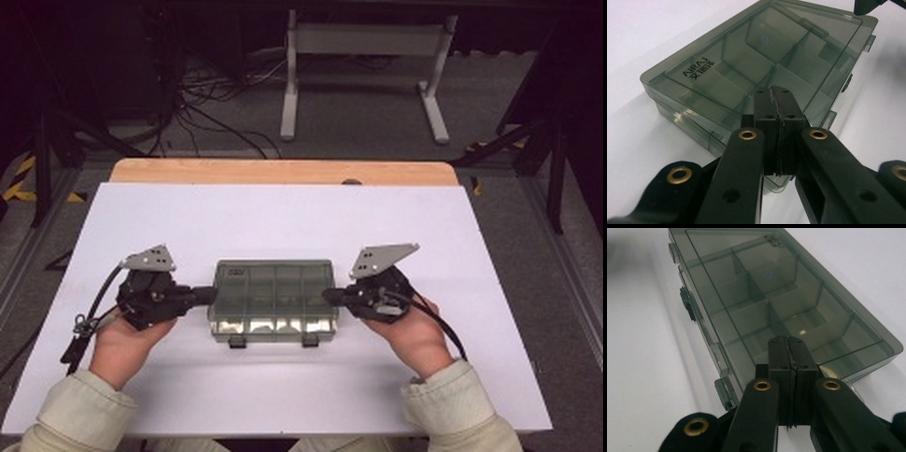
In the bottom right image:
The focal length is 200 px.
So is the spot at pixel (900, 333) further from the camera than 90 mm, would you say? Yes
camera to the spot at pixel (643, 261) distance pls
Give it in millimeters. 303 mm
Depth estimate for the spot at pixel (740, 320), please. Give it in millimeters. 201 mm
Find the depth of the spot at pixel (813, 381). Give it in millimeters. 74 mm
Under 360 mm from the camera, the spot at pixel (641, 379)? Yes
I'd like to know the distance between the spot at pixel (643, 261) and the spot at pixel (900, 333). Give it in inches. 13.9 in
